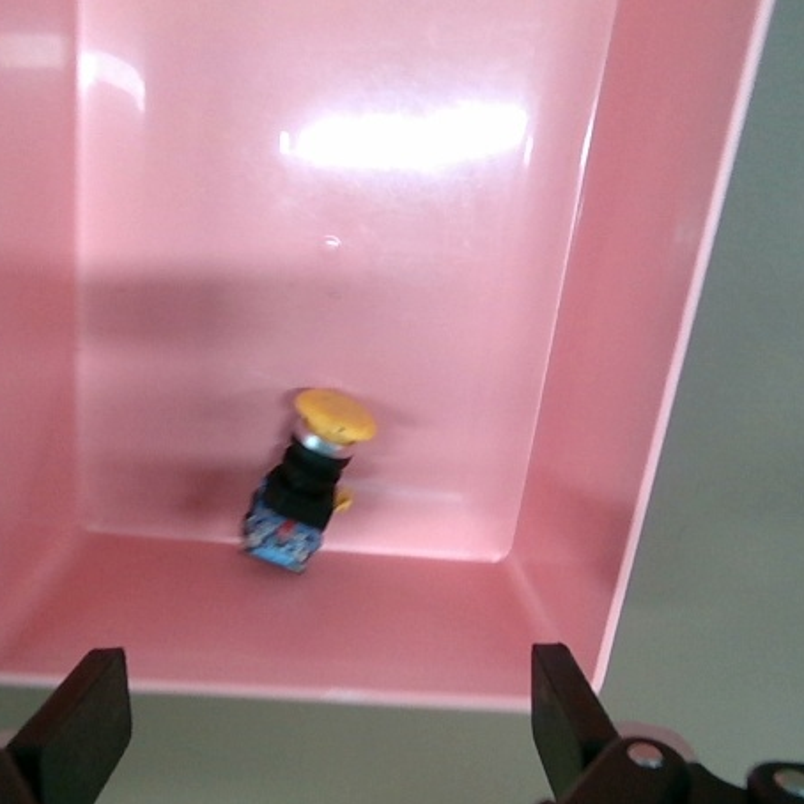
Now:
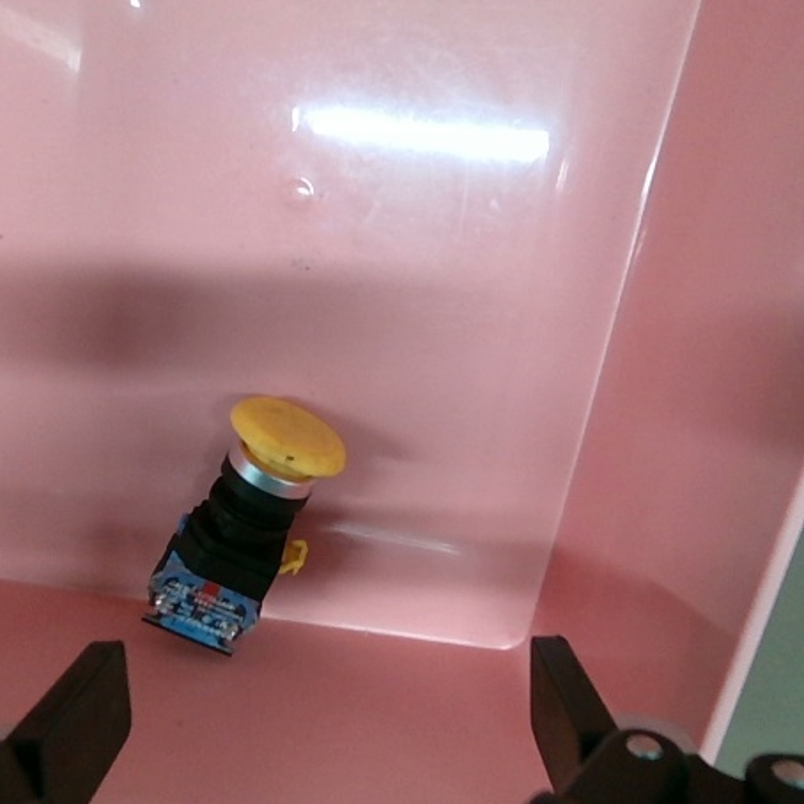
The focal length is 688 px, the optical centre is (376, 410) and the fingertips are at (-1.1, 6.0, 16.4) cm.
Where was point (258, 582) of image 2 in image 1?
[321, 518]
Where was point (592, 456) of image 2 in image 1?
[547, 412]
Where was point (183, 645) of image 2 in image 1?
[269, 568]
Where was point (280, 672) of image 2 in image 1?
[337, 583]
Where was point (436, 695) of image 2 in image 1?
[449, 593]
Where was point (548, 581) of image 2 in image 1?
[523, 508]
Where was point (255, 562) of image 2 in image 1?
[318, 504]
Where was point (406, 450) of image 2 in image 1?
[416, 420]
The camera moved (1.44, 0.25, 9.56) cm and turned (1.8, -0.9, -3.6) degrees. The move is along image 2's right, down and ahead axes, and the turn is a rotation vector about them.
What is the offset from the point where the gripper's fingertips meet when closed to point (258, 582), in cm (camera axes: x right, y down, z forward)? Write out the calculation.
In image 1: (321, 518)
Lens distortion: small
Without the rotation = (321, 518) rotated by (-1.8, 0.9, 3.6) degrees = (324, 537)
Parallax in x = 324 - 258 = 66 px
Pixels from centre = 324 - 376 = -52 px
Depth = (focal length × move right - pixels from centre × move ahead) / parallax = (688 × 1.44 - (-52) × 9.56) / 66 = (990.72 - (-497.12)) / 66 = 1487.84 / 66 = 22.5 cm
Right of the camera = (x - centre x) × depth / focal length = (258 - 376) × 22.5 / 688 = -3.9 cm
Down from the camera = (y - centre y) × depth / focal length = (582 - 410) × 22.5 / 688 = 5.6 cm
From the fingertips = (right, down, depth) - fingertips = (-3.9, 5.6, 22.5) - (-1.1, 6.0, 16.4) = (-2.8, -0.4, 6.1) cm
Would the fingertips close on that exact spot? no
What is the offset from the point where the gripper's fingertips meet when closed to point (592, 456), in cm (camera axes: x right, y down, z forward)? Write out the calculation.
In image 1: (547, 412)
Lens distortion: small
Without the rotation = (547, 412) rotated by (-1.8, 0.9, 3.6) degrees = (558, 445)
Parallax in x = 558 - 592 = -34 px
Pixels from centre = 558 - 376 = 182 px
Depth = (focal length × move right - pixels from centre × move ahead) / parallax = (688 × 1.44 - 182 × 9.56) / (-34) = (990.72 - 1739.92) / (-34) = -749.2 / (-34) = 22.0 cm
Right of the camera = (x - centre x) × depth / focal length = (592 - 376) × 22.0 / 688 = 6.9 cm
Down from the camera = (y - centre y) × depth / focal length = (456 - 410) × 22.0 / 688 = 1.5 cm
From the fingertips = (right, down, depth) - fingertips = (6.9, 1.5, 22.0) - (-1.1, 6.0, 16.4) = (8.0, -4.5, 5.6) cm
Would the fingertips close on that exact spot? no
